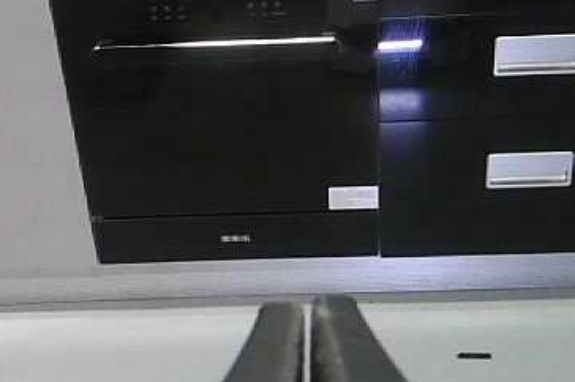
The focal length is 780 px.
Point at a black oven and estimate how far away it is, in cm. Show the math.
Location: (221, 81)
Edge pixels: (73, 118), (376, 107)
Size in the image = √((376 − 73)² + (118 − 107)²) = 303 px
Actual size ≈ 56.7 cm
Depth = focal length × actual size / size in the image = 780 × 56.7 / 303 = 146.0 cm
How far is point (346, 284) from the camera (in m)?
1.65
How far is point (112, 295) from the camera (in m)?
1.67
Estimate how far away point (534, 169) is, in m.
1.52
